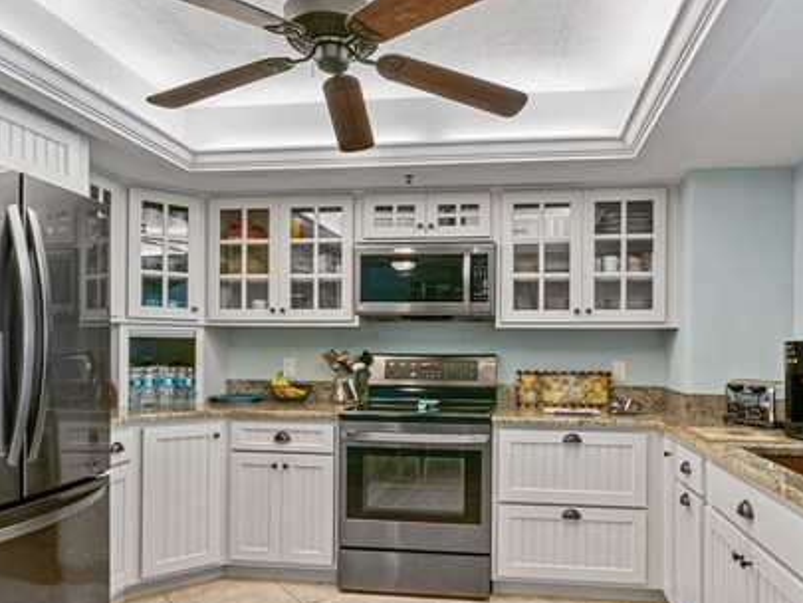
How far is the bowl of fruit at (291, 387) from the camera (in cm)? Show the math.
Edges: (270, 382), (308, 398)
True size ≈ 24.8 cm
Size in the image = sqrt((308 - 270)^2 + (398 - 382)^2) = 41 px
Focal length ≈ 580 px
Distance = focal length * true size / size in the image = 580 * 24.8 / 41 = 350.8 cm
